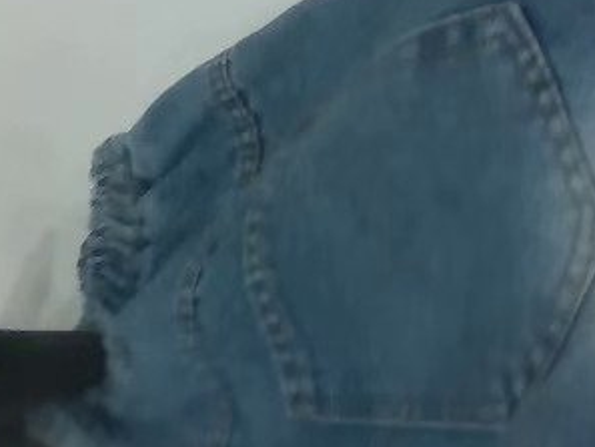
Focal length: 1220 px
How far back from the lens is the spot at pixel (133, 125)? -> Roughly 51.6cm
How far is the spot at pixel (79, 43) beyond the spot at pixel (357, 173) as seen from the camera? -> Roughly 22.2cm
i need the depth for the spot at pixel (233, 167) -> Roughly 45.3cm
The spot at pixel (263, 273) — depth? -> Roughly 40.9cm
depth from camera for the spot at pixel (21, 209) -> Roughly 63.1cm
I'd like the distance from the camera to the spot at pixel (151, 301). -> Roughly 46.7cm
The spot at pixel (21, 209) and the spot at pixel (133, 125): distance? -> Roughly 14.1cm
